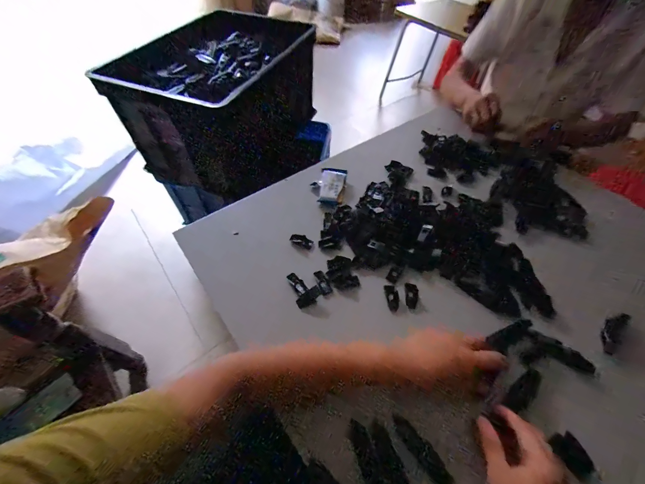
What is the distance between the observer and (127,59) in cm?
63.7

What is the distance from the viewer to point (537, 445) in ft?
0.89

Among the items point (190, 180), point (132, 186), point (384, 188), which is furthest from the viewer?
point (132, 186)

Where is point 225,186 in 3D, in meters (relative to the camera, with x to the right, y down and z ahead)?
(-0.315, -0.181, 0.894)

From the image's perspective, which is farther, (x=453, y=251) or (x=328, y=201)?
(x=328, y=201)

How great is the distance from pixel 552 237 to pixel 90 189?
1.43m

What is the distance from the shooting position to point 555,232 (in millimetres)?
479

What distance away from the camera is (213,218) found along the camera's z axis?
0.48 meters

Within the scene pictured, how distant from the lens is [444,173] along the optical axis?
22.49 inches

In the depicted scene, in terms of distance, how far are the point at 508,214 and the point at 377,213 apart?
24.6cm

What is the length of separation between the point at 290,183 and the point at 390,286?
0.27m

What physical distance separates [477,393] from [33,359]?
783mm

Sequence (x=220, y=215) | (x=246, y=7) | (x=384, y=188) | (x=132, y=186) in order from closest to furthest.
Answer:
1. (x=220, y=215)
2. (x=384, y=188)
3. (x=132, y=186)
4. (x=246, y=7)

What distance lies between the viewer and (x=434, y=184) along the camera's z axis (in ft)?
1.82

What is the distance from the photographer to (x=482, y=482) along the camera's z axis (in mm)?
275

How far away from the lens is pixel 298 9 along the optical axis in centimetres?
201.5

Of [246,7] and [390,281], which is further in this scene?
[246,7]

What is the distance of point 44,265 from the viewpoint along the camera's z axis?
0.52 meters

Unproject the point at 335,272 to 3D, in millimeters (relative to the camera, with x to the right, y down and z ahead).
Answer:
(21, 49, 439)

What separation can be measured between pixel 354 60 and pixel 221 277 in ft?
8.55

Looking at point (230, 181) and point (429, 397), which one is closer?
point (429, 397)

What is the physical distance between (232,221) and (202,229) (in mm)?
51

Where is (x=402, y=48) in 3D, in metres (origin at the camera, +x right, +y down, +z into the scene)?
(0.460, -1.115, 1.592)
